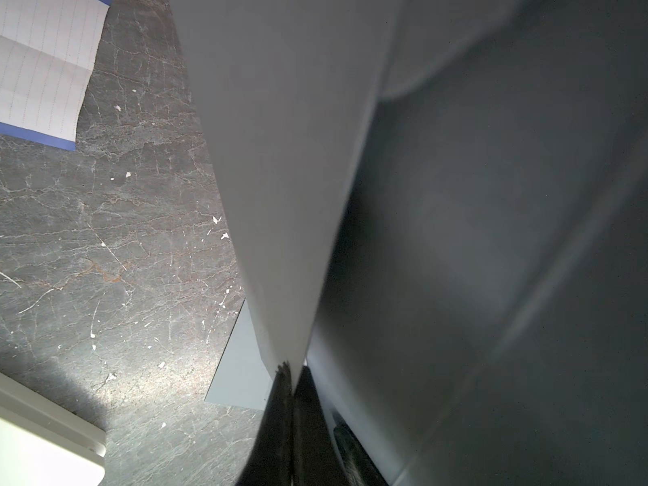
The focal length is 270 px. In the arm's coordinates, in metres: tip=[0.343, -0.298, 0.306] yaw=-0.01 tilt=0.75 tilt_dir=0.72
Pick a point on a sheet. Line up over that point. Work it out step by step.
Sheet: at (5, 67)
Spot straight below the gripper: (158, 278)
Offset right in the picture ≈ -0.132 m
Offset up in the picture ≈ 0.198 m
Picture right, in the arm's axes = (cos(yaw), sin(yaw)) = (cos(-0.01), sin(-0.01)) = (1.000, -0.010)
Picture up, in the arm's axes = (-sin(yaw), cos(yaw)) = (0.010, 1.000)
Move = offset right × picture right + offset up × picture up = -0.132 × (1.000, -0.010) + 0.198 × (0.010, 1.000) = (-0.130, 0.199) m
Goal = tip + move = (0.343, -0.298) + (-0.130, 0.199) = (0.213, -0.099) m
Distance to move = √((-0.130)² + 0.199²) = 0.238 m
Lined up to begin with (within 0.02 m)? 0.238 ≥ 0.02, so no
